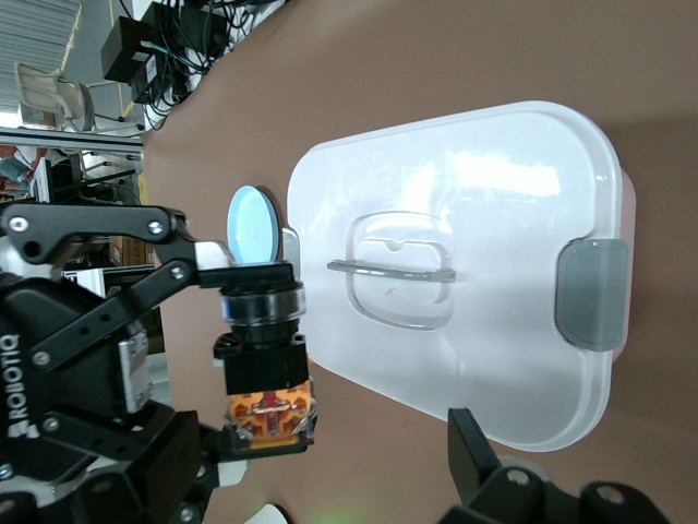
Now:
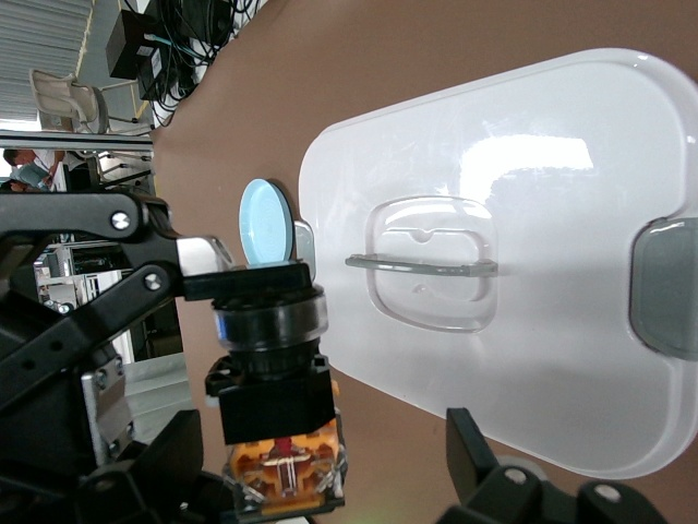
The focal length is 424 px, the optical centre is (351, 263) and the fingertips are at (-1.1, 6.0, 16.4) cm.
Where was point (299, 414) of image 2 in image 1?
[281, 374]
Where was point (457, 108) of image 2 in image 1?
[426, 139]
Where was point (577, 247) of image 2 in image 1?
[517, 259]
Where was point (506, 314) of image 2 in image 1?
[461, 315]
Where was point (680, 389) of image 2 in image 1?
[590, 375]
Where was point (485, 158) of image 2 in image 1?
[448, 182]
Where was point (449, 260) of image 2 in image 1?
[416, 267]
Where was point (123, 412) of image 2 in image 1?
[145, 374]
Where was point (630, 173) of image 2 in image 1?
[557, 201]
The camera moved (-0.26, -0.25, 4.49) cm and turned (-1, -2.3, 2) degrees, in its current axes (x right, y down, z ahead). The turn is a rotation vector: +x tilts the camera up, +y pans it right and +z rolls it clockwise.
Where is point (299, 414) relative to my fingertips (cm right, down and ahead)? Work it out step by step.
Same point in image 1: (281, 374)
Lens distortion: small
Corrected for the turn = (281, 374) rotated by (1, 2.3, -2) degrees = (302, 368)
Disparity in y = 368 - 414 = -46 px
Pixels from centre = 368 - 263 = 105 px
Depth = (focal length * move down - pixels from centre * move ahead) / disparity = (424 * (-0.25) - 105 * 4.49) / (-46) = (-106 - 471.45) / (-46) = -577.45 / (-46) = 12.6 cm
Right of the camera = (x - centre x) * depth / focal length = (299 - 351) * 12.6 / 424 = -1.5 cm
Down from the camera = (y - centre y) * depth / focal length = (414 - 263) * 12.6 / 424 = 4.5 cm
Offset = (right, down, depth) - fingertips = (-1.5, 4.5, 12.6) - (-1.1, 6.0, 16.4) = (-0.4, -1.5, -3.8) cm
Would the fingertips close on that exact spot? no
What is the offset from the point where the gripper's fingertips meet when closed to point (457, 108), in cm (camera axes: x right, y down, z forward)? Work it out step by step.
Same point in image 1: (426, 139)
Lens distortion: small
Corrected for the turn = (426, 139) rotated by (1, 2.3, -2) degrees = (440, 127)
Disparity in y = 127 - 108 = 19 px
Pixels from centre = 127 - 263 = -136 px
Depth = (focal length * move down - pixels from centre * move ahead) / disparity = (424 * (-0.25) - (-136) * 4.49) / 19 = (-106 - (-610.64)) / 19 = 504.64 / 19 = 26.6 cm
Right of the camera = (x - centre x) * depth / focal length = (457 - 351) * 26.6 / 424 = 6.7 cm
Down from the camera = (y - centre y) * depth / focal length = (108 - 263) * 26.6 / 424 = -9.7 cm
Offset = (right, down, depth) - fingertips = (6.7, -9.7, 26.6) - (-1.1, 6.0, 16.4) = (7.8, -15.7, 10.2) cm
Would the fingertips close on that exact spot? no
